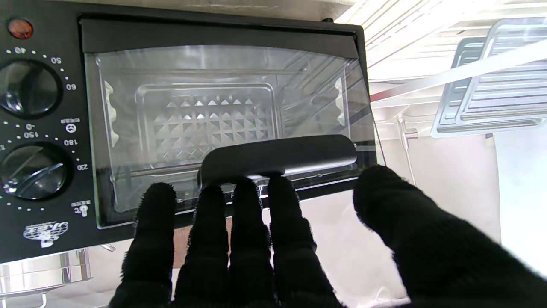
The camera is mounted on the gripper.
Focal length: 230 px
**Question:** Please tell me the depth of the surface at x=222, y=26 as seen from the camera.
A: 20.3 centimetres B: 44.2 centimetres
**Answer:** A: 20.3 centimetres

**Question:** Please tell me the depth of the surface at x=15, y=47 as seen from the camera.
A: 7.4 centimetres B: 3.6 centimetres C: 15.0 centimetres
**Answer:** C: 15.0 centimetres

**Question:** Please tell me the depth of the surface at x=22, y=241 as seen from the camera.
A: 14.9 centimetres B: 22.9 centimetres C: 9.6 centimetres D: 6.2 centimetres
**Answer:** A: 14.9 centimetres

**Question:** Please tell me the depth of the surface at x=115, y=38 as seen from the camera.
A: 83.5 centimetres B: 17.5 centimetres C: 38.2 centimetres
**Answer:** B: 17.5 centimetres

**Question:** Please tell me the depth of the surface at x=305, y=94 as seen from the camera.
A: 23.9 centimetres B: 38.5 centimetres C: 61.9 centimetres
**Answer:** A: 23.9 centimetres

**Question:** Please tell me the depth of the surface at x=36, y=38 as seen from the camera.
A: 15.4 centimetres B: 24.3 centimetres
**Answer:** A: 15.4 centimetres

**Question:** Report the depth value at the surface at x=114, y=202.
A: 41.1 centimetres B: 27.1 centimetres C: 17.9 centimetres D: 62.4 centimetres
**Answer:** C: 17.9 centimetres

